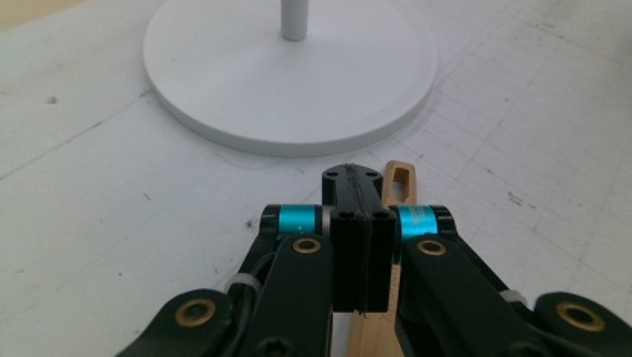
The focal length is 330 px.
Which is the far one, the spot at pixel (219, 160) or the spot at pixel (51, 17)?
spot at pixel (51, 17)

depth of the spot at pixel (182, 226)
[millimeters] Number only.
165

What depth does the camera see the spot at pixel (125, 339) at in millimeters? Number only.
136

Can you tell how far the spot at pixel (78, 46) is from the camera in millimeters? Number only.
236

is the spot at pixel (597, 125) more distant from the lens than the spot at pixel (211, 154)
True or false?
True.

